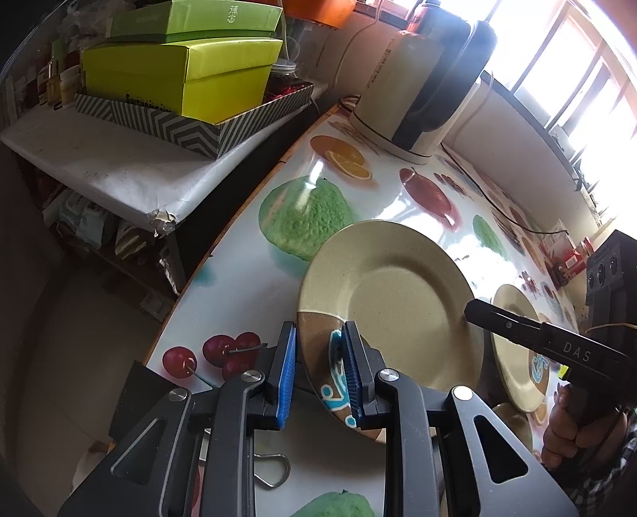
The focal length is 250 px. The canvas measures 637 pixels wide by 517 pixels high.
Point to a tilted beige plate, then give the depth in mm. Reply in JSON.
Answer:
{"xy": [399, 310], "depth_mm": 154}

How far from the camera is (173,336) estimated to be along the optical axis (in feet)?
0.370

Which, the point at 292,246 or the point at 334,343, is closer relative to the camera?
the point at 334,343

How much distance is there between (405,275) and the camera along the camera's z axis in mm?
167

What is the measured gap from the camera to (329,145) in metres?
0.255

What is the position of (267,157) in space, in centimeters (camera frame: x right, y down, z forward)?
(-5.4, -12.1, 24.8)

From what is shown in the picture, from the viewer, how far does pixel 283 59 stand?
266 mm

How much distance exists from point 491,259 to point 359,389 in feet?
0.954

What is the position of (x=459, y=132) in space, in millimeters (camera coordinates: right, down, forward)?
(333, -315, 437)

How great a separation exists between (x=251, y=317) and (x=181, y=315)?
0.134ft

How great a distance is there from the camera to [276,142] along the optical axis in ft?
0.900

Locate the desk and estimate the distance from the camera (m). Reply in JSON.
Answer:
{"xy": [246, 294], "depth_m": 0.140}

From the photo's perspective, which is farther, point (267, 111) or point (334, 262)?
point (267, 111)

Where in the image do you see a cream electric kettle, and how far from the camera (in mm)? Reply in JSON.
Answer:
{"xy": [422, 83], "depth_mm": 213}

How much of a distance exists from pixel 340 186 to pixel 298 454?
0.213 meters

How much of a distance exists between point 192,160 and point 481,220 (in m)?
0.385

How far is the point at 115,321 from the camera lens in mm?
559

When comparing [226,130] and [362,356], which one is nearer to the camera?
[362,356]

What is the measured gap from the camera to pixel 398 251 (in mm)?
167

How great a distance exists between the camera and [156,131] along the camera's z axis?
179mm
